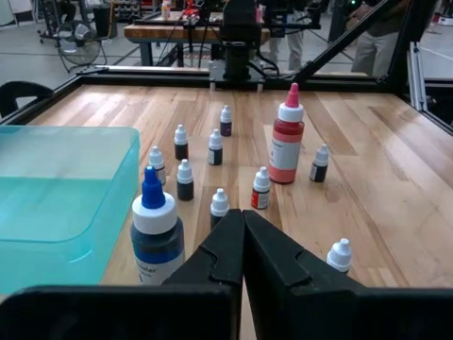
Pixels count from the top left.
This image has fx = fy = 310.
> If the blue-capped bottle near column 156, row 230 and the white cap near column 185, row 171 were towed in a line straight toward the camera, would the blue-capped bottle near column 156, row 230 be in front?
Yes.
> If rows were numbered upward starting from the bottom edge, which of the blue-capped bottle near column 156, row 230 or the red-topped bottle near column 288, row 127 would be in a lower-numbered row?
The blue-capped bottle.
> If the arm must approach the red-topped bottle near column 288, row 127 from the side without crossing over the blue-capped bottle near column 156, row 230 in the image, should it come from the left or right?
Right.
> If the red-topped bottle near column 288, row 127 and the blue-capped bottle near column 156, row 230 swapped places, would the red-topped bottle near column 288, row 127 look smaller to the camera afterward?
No.
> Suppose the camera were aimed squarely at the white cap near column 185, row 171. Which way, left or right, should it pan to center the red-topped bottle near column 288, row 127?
Right.
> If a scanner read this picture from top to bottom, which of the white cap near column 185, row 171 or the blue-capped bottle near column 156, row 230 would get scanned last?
The blue-capped bottle.
